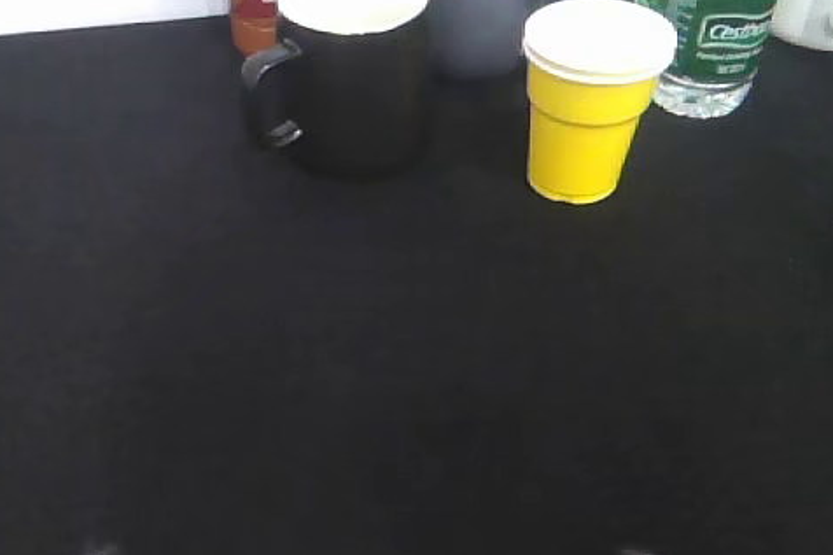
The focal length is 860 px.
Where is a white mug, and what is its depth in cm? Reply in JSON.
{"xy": [825, 20], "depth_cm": 54.7}
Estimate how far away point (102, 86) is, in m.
0.567
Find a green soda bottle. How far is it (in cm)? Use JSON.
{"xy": [720, 23], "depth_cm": 47.4}
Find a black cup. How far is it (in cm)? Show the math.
Position in the image: (338, 95)
Edge pixels: (244, 84), (429, 84)
Span in the image = 429 - 244 = 185 px
Physical span ~ 10.3 cm
Distance = focal length * physical span / span in the image = 860 * 10.3 / 185 = 47.9 cm
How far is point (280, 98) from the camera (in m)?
0.465
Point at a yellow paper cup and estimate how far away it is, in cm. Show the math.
Position in the image: (599, 51)
Edge pixels: (531, 101), (650, 101)
Span in the image = 650 - 531 = 119 px
Physical span ~ 5.6 cm
Distance = focal length * physical span / span in the image = 860 * 5.6 / 119 = 40.5 cm
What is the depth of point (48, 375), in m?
0.392
